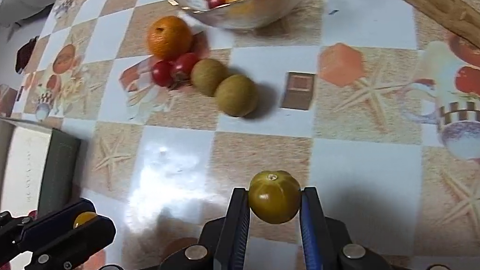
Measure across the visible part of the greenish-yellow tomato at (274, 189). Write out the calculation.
Physical size ~ 2.4 cm
Edge pixels: (274, 170), (274, 224)
Size in pixels = 224 - 170 = 54 px
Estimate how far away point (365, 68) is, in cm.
17.5
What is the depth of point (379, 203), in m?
0.150
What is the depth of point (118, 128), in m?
0.222
